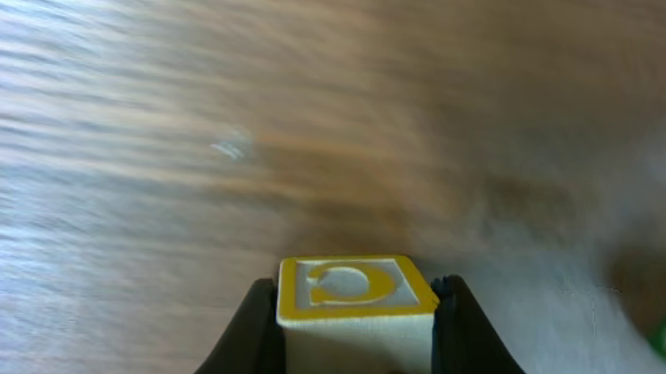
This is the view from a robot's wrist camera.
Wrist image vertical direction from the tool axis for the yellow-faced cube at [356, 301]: up
